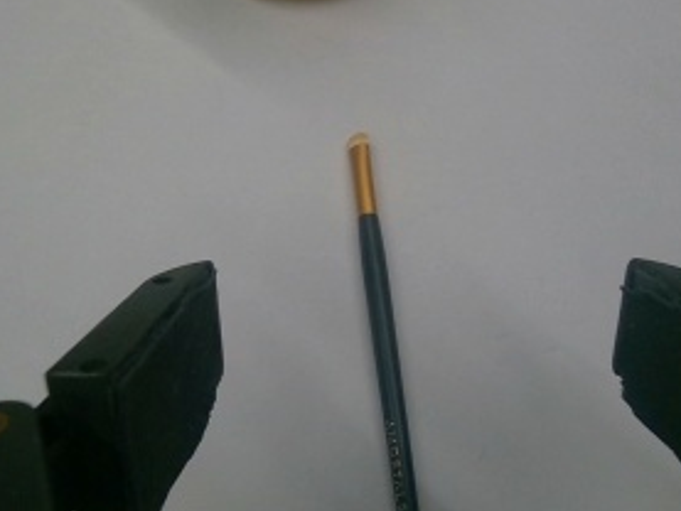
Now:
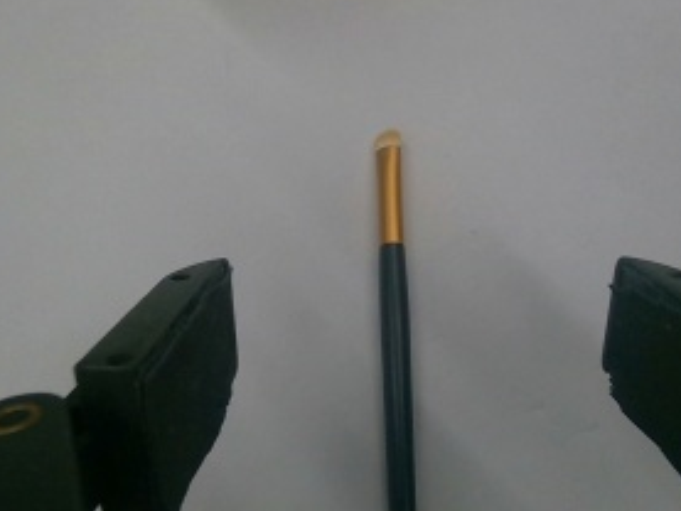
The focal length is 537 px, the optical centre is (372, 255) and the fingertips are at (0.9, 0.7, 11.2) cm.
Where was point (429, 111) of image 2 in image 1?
[391, 119]
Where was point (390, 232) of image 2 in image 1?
[365, 207]
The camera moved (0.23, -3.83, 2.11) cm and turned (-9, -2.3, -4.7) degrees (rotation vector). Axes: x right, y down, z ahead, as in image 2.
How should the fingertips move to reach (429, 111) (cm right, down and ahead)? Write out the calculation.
Match in image 1: (391, 119)
Lens distortion: small
Corrected for the turn = (391, 119) rotated by (9, 2.3, 4.7) degrees = (430, 27)
Disparity in y = 27 - 111 = -84 px
Pixels from centre = 27 - 255 = -228 px
Depth = (focal length · move down - pixels from centre · move ahead) / disparity = (537 · (-3.83) - (-228) · 2.11) / (-84) = (-2056.71 - (-481.08)) / (-84) = -1575.63 / (-84) = 18.8 cm
Right of the camera = (x - centre x) · depth / focal length = (429 - 372) · 18.8 / 537 = 2.0 cm
Down from the camera = (y - centre y) · depth / focal length = (111 - 255) · 18.8 / 537 = -5.0 cm
Offset = (right, down, depth) - fingertips = (2.0, -5.0, 18.8) - (0.9, 0.7, 11.2) = (1.1, -5.7, 7.6) cm
Between the fingers? no
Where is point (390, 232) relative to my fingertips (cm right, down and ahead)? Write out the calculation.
Match in image 1: (365, 207)
Lens distortion: small
Corrected for the turn = (365, 207) rotated by (9, 2.3, 4.7) degrees = (394, 121)
Disparity in y = 121 - 232 = -111 px
Pixels from centre = 121 - 255 = -134 px
Depth = (focal length · move down - pixels from centre · move ahead) / disparity = (537 · (-3.83) - (-134) · 2.11) / (-111) = (-2056.71 - (-282.74)) / (-111) = -1773.97 / (-111) = 16.0 cm
Right of the camera = (x - centre x) · depth / focal length = (390 - 372) · 16.0 / 537 = 0.5 cm
Down from the camera = (y - centre y) · depth / focal length = (232 - 255) · 16.0 / 537 = -0.7 cm
Offset = (right, down, depth) - fingertips = (0.5, -0.7, 16.0) - (0.9, 0.7, 11.2) = (-0.4, -1.4, 4.8) cm
Between the fingers? no
